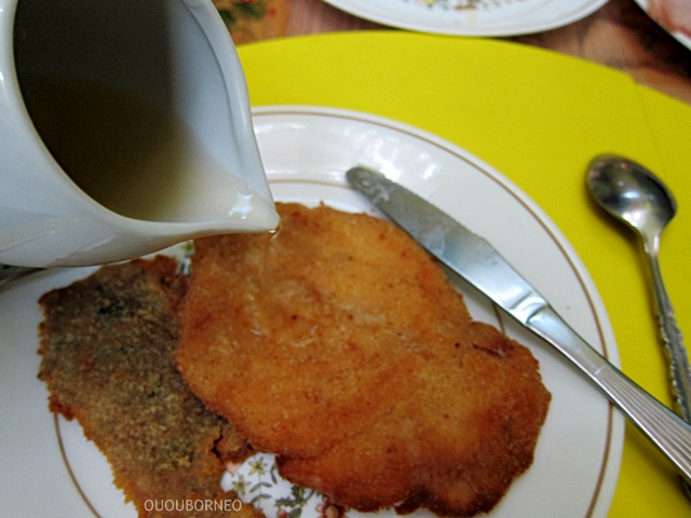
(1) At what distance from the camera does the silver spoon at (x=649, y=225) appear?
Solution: 32.1 centimeters.
